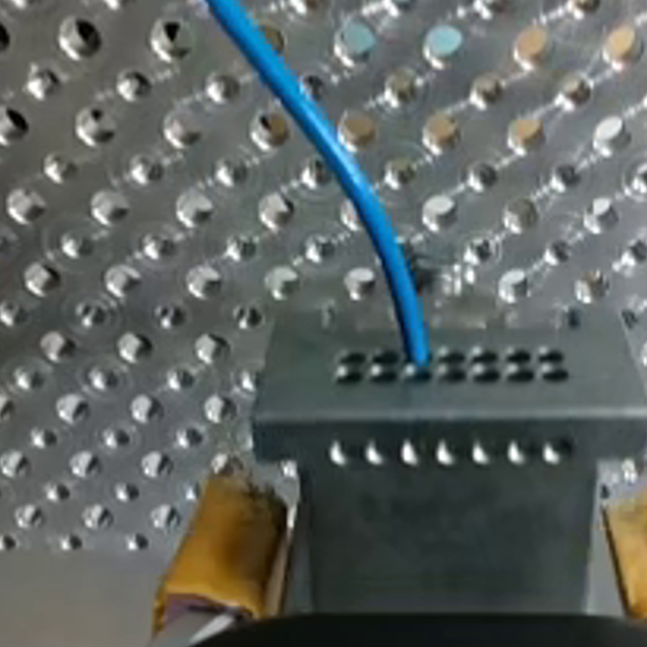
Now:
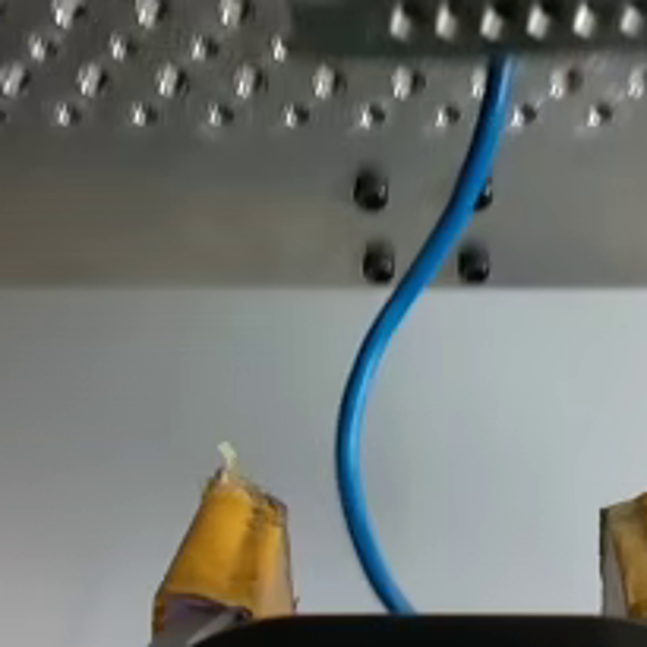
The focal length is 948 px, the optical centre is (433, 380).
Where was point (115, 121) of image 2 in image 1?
[113, 547]
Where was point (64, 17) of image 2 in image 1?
[80, 469]
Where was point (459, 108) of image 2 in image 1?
hidden
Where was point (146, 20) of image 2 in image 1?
[150, 472]
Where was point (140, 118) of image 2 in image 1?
[134, 544]
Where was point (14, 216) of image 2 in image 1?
[13, 627]
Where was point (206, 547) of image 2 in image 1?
on the gripper
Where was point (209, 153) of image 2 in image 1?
hidden
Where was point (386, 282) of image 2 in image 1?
out of view
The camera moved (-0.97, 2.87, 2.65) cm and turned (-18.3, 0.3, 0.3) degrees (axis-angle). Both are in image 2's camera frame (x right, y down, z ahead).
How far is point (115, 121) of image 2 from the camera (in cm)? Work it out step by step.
In image 1: (113, 547)
Lens distortion: small
Without the rotation = (113, 547) rotated by (18.3, -0.3, -0.3) degrees = (109, 243)
Disparity in y = 243 - 121 = 122 px
Pixels from centre = 243 - 380 = -137 px
Depth = (focal length · move down - pixels from centre · move ahead) / disparity = (948 · 2.87 - (-137) · 2.65) / 122 = (2720.76 - (-363.05)) / 122 = 3083.81 / 122 = 25.3 cm
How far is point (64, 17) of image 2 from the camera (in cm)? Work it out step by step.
In image 1: (80, 469)
Lens distortion: small
Without the rotation = (80, 469) rotated by (18.3, -0.3, -0.3) degrees = (66, 164)
Disparity in y = 164 - 17 = 147 px
Pixels from centre = 164 - 380 = -216 px
Depth = (focal length · move down - pixels from centre · move ahead) / disparity = (948 · 2.87 - (-216) · 2.65) / 147 = (2720.76 - (-572.4)) / 147 = 3293.16 / 147 = 22.4 cm
